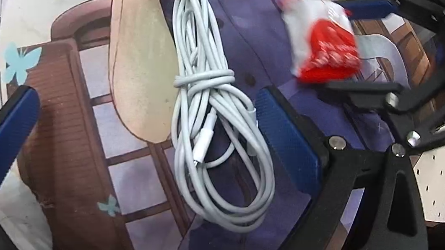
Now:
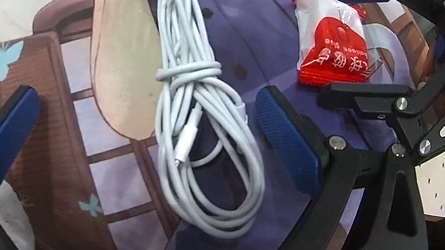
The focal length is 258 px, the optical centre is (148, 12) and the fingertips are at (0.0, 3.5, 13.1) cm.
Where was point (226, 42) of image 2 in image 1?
[237, 51]
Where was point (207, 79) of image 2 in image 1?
[222, 86]
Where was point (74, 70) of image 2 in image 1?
[92, 76]
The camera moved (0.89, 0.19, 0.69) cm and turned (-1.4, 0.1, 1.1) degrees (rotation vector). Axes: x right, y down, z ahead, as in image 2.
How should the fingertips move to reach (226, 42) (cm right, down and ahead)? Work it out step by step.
In image 1: (237, 51)
Lens distortion: too large to triangulate
Depth by eye ≈ 14.1 cm
Right of the camera = (x − centre x) × depth ÷ focal length = (226 − 148) × 14.1 ÷ 258 = 4.3 cm
Down from the camera = (y − centre y) × depth ÷ focal length = (42 − 12) × 14.1 ÷ 258 = 1.6 cm
Offset = (right, down, depth) − fingertips = (4.3, 1.6, 14.1) − (0.0, 3.5, 13.1) = (4.3, -1.9, 1.0) cm
Between the fingers? maybe
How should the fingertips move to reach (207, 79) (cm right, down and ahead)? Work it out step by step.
In image 1: (222, 86)
Lens distortion: too large to triangulate
Depth by eye ≈ 10.1 cm
Right of the camera = (x − centre x) × depth ÷ focal length = (207 − 148) × 10.1 ÷ 258 = 2.3 cm
Down from the camera = (y − centre y) × depth ÷ focal length = (79 − 12) × 10.1 ÷ 258 = 2.6 cm
Offset = (right, down, depth) − fingertips = (2.3, 2.6, 10.1) − (0.0, 3.5, 13.1) = (2.3, -0.9, -3.0) cm
Between the fingers? maybe
